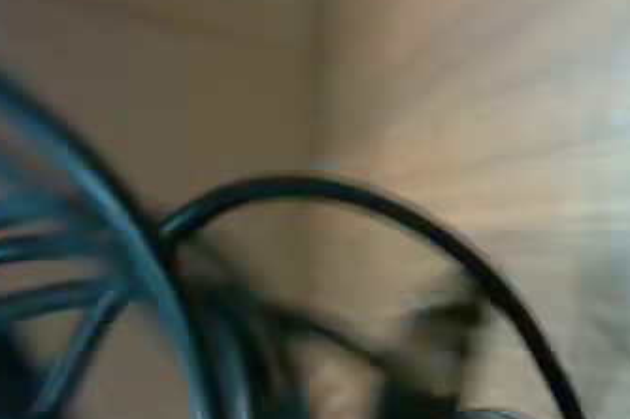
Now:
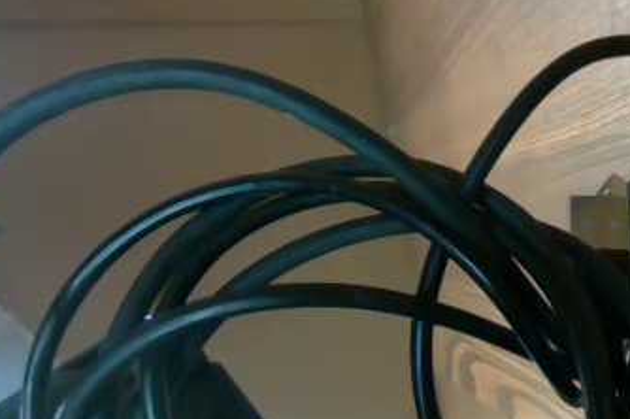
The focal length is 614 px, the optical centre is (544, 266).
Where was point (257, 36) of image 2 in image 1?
[198, 39]
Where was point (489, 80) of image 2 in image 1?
[428, 146]
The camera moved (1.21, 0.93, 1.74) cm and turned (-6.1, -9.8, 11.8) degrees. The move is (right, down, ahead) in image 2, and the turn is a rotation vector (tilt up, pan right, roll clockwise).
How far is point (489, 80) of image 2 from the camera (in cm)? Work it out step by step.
In image 1: (428, 146)
Lens distortion: small
Without the rotation = (428, 146) rotated by (6.1, 9.8, -11.8) degrees = (503, 96)
Parallax in y = 96 - 80 = 16 px
Pixels from centre = 96 - 266 = -170 px
Depth = (focal length * move down - pixels from centre * move ahead) / parallax = (614 * 0.93 - (-170) * 1.74) / 16 = (571.02 - (-295.8)) / 16 = 866.82 / 16 = 54.2 cm
